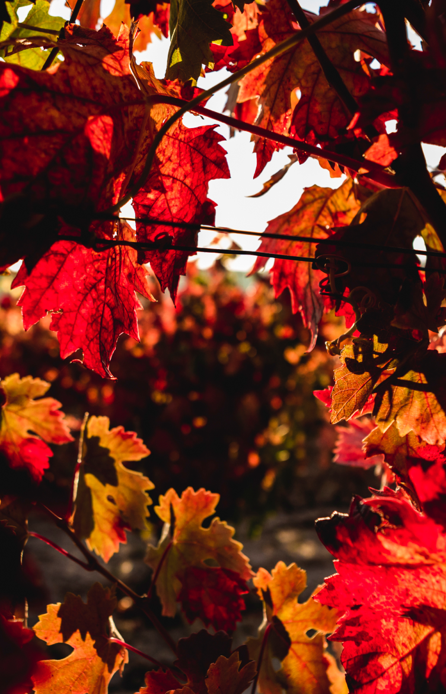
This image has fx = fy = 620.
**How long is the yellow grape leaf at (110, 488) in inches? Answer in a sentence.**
The overall length of the yellow grape leaf at (110, 488) works out to 3.9 in.

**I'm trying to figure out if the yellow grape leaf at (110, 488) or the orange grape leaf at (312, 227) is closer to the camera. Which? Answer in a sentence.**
For the yellow grape leaf at (110, 488) versus the orange grape leaf at (312, 227), closer to the camera is the orange grape leaf.

